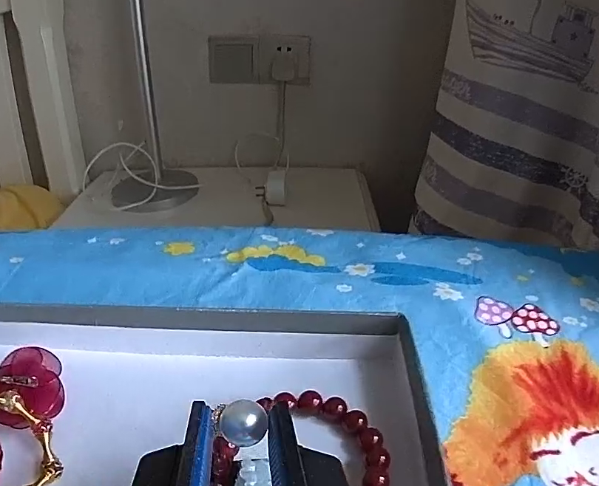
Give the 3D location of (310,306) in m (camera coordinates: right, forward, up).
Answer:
(0.007, 0.278, -0.038)

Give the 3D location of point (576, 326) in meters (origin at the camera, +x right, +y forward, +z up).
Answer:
(0.195, 0.273, -0.050)

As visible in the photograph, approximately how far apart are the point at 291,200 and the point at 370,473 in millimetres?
584

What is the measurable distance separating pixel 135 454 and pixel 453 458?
14.8cm

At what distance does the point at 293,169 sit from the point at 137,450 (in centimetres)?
69.2

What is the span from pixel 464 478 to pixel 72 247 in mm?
309

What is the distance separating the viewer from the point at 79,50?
73.0 centimetres

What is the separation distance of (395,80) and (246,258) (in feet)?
1.954

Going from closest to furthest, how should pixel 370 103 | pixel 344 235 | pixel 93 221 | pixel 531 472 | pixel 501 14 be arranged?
pixel 531 472, pixel 344 235, pixel 501 14, pixel 93 221, pixel 370 103

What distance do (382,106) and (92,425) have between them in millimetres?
741

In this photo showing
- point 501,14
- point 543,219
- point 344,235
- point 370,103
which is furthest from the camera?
point 370,103

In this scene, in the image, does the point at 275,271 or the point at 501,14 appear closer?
the point at 275,271

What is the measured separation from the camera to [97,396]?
20.5 centimetres

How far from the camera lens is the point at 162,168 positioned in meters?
0.816

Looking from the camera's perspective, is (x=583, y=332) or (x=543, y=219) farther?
(x=543, y=219)

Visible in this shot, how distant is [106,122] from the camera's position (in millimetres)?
805

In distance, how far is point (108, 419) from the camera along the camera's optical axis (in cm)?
19.3

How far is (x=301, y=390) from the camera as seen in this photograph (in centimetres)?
21.8

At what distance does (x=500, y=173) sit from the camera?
1.636ft

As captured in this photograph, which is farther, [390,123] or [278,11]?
[390,123]

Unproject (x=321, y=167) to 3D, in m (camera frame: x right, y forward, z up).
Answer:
(0.043, 0.856, 0.143)

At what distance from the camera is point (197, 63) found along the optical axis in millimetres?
758

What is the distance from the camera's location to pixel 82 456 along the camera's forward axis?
0.174 metres
